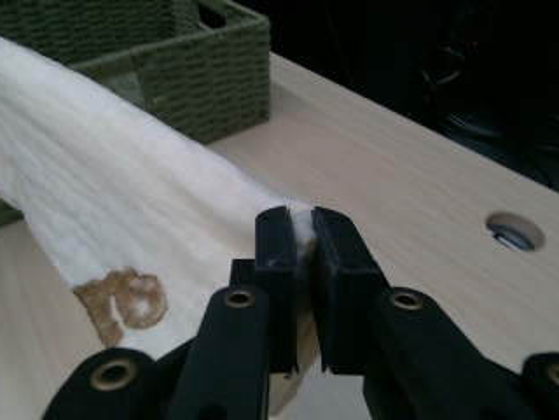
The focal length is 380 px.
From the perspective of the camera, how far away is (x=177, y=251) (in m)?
0.120

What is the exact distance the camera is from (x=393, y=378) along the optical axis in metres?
0.065

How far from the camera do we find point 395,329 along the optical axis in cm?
6.2

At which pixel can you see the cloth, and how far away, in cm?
(82, 184), 13.4 cm

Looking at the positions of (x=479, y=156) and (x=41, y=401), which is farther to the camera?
(x=479, y=156)

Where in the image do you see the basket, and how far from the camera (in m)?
[180,70], 0.367 m

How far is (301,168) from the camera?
0.407 meters

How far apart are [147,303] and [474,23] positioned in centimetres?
175.9

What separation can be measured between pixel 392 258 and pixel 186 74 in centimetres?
26.1

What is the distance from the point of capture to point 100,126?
125 millimetres

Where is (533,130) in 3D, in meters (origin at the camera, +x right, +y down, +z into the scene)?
(0.860, -0.270, 1.322)

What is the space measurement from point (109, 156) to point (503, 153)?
1.804 m

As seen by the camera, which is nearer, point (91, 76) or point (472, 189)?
point (91, 76)

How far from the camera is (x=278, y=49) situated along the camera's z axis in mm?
1557

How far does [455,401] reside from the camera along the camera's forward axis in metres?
0.048

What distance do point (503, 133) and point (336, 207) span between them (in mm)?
1502

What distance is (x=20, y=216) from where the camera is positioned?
341 mm

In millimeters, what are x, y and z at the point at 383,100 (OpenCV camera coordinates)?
(393, -416, 1463)

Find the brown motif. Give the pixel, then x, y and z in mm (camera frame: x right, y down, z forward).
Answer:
[123,303], at (-58, 35, 139)

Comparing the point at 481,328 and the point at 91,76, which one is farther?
the point at 91,76
